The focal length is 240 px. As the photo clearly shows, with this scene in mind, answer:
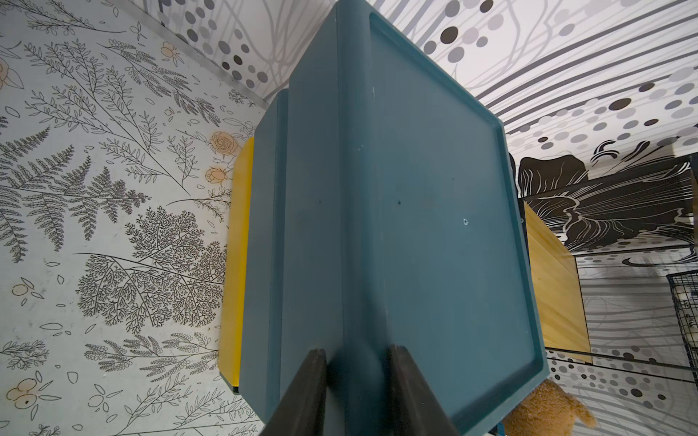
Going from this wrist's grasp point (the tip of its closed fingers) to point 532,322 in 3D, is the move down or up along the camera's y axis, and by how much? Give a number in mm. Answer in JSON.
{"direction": "down", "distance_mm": 26}

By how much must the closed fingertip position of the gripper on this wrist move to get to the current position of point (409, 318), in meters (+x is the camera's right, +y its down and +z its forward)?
(0.026, -0.008, 0.017)

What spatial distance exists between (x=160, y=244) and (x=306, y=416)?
0.244 meters

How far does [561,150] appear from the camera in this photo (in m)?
0.355

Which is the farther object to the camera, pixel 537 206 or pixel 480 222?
pixel 537 206

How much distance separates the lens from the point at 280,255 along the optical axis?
147 millimetres

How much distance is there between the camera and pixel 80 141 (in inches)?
8.41

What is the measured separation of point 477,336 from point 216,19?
0.378 m

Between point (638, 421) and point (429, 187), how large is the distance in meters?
0.818

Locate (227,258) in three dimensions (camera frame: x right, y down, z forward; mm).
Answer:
(-133, 39, 260)

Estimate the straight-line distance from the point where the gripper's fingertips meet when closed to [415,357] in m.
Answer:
0.033

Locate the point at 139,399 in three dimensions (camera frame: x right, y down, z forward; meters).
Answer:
(-0.180, 0.143, 0.206)

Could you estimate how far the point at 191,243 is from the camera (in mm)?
250

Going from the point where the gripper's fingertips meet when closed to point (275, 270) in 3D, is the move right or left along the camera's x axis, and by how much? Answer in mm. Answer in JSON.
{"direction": "left", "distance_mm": 47}

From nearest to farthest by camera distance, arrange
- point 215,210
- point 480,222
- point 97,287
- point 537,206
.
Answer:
point 480,222, point 97,287, point 215,210, point 537,206

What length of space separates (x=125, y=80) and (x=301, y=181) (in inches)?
9.96

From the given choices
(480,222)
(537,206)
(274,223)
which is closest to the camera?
(274,223)

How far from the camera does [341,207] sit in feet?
0.320

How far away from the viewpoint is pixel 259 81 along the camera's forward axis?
0.323m

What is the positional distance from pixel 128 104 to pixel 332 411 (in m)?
0.314

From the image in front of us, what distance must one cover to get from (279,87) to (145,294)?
271 millimetres

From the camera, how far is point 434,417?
0.061 m

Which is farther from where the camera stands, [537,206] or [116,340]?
[537,206]

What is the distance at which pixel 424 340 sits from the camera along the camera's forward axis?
116 millimetres

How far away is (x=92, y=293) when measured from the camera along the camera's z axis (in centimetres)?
20.0

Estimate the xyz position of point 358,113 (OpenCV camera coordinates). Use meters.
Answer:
(0.002, -0.044, 0.109)

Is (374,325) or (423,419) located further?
(374,325)
